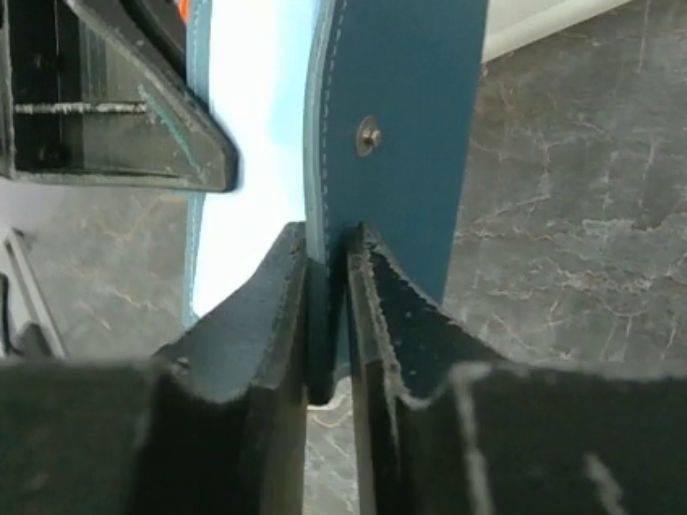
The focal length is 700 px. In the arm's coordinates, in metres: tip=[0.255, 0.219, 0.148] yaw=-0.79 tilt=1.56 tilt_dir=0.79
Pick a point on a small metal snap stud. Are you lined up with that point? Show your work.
Small metal snap stud: pixel (366, 138)
Spot straight below the gripper: (625, 399)
Gap right in the picture: about 0.020 m, after correcting for the viewing angle (in raw pixels, the point is left of the landing spot)
Gap up in the picture: about 0.009 m
Picture right, in the arm's axes = (cos(yaw), sin(yaw)) = (cos(-0.79), sin(-0.79)) = (0.704, -0.710)
Picture up, in the arm's axes = (-sin(yaw), cos(yaw)) = (0.710, 0.704)
Move = gap right * picture right + gap up * picture up = 0.020 * (0.704, -0.710) + 0.009 * (0.710, 0.704) = (0.020, -0.008) m
New position = tip + move = (0.255, 0.219) + (0.020, -0.008) = (0.275, 0.211) m
Length of the move = sqrt(0.020^2 + (-0.008)^2) = 0.022 m
Lined up (within 0.02 m)? 0.022 >= 0.02, so no
